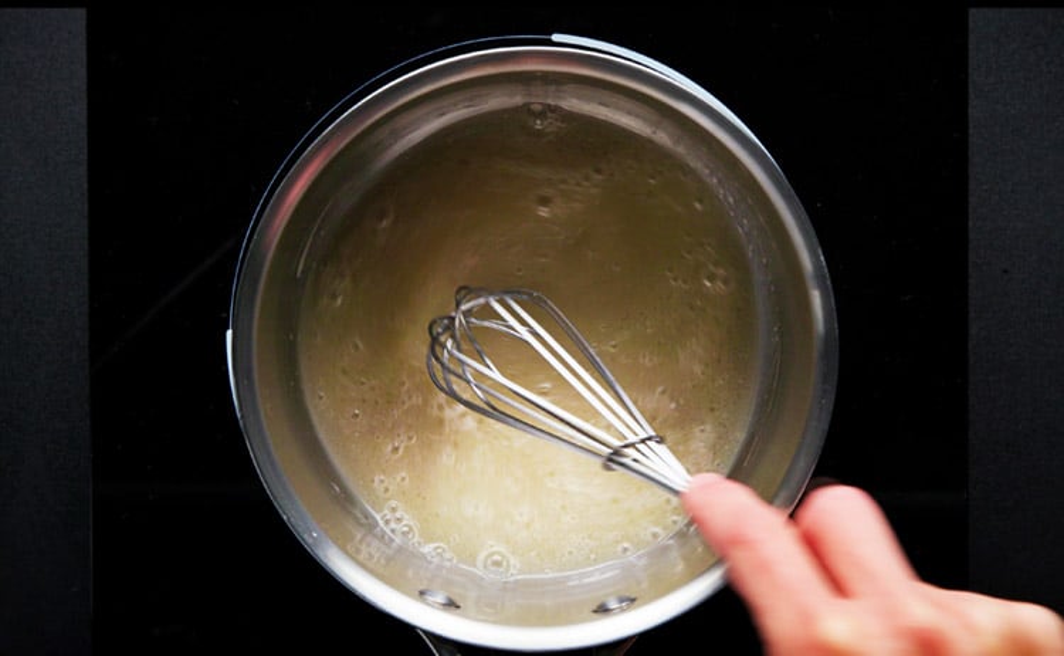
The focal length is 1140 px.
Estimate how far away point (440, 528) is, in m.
0.341
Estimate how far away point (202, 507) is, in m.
0.353
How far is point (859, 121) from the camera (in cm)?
34.8
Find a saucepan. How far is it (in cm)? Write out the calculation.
Pixel: (579, 239)
Edges: (375, 605), (677, 73)
Size in the image = √((677 − 375)² + (605 − 73)²) = 612 px
True size ≈ 18.2 cm
Distance = focal length × true size / size in the image = 1140 × 18.2 / 612 = 33.9 cm
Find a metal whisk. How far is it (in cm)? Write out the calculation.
Pixel: (529, 406)
Edges: (444, 315), (688, 480)
Size in the image = √((688 − 444)² + (480 − 315)²) = 295 px
True size ≈ 8.8 cm
Distance = focal length × true size / size in the image = 1140 × 8.8 / 295 = 34.0 cm
